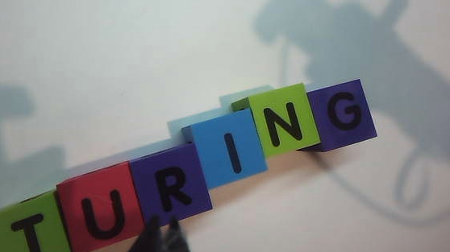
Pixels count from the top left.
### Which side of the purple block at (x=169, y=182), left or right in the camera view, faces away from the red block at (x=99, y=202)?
Right.

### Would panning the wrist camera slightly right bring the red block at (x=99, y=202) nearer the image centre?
No.

